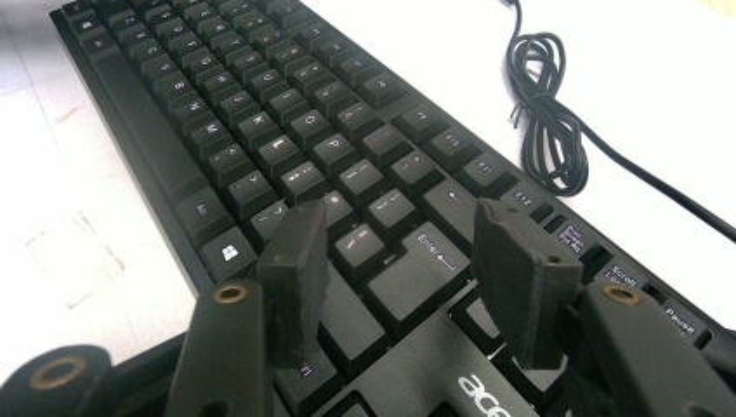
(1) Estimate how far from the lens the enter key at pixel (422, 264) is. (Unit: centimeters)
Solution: roughly 13.0 cm
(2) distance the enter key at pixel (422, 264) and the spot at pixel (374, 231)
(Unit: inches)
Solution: roughly 0.9 in
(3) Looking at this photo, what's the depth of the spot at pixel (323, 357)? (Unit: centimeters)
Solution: roughly 11.5 cm
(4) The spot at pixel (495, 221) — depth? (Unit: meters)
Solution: roughly 0.085 m
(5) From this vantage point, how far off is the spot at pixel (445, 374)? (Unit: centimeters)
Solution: roughly 11.4 cm
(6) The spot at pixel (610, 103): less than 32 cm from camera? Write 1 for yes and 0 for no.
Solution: 1
